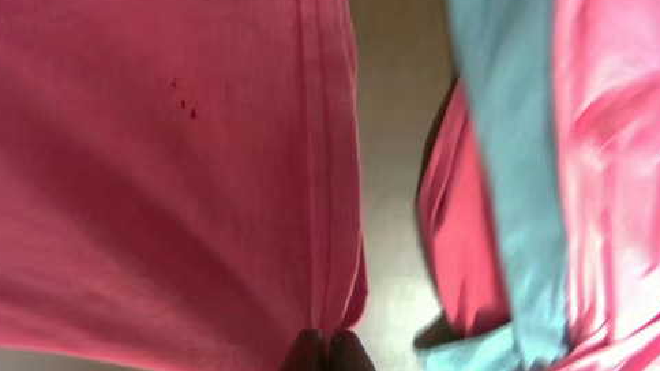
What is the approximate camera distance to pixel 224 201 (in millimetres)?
279

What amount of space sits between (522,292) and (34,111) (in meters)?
0.34

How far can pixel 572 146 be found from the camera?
294mm

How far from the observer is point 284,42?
10.50 inches

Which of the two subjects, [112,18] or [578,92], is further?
[578,92]

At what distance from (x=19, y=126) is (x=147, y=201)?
85 millimetres

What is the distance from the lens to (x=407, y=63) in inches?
11.58

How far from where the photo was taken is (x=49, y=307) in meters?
0.29

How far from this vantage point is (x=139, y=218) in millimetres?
278

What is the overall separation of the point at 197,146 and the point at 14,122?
10.7 centimetres

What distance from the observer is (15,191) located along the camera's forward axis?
26.7 cm

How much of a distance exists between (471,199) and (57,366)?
0.31 metres

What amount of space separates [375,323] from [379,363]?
0.04 metres

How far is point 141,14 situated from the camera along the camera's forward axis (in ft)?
0.84

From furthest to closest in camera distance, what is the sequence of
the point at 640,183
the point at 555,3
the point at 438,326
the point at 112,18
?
1. the point at 438,326
2. the point at 640,183
3. the point at 555,3
4. the point at 112,18

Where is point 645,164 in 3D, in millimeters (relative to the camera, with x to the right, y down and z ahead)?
(212, -14, 297)

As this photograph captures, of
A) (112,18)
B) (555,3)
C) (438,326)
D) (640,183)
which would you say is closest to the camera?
(112,18)

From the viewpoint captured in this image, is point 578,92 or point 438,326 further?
point 438,326

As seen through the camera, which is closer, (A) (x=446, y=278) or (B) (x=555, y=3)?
(B) (x=555, y=3)

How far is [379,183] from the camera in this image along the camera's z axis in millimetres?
312

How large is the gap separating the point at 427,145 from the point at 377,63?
6.6 cm

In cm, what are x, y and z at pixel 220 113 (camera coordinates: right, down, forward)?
(-6.7, -4.3, 26.9)

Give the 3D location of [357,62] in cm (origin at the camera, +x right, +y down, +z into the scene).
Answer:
(1.8, -8.0, 28.8)
